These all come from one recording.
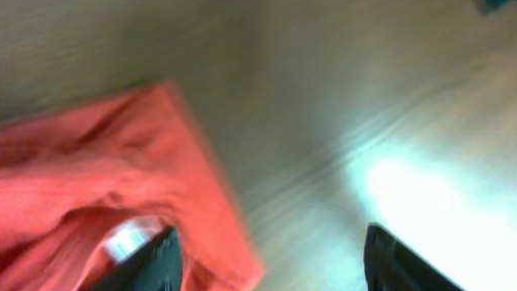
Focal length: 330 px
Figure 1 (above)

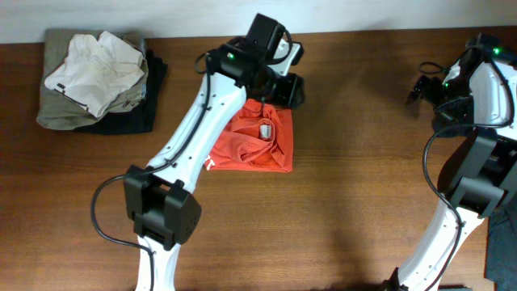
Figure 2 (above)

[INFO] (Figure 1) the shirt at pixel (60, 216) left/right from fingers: 14.9 cm left
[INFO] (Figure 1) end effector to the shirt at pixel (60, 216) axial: 10.6 cm
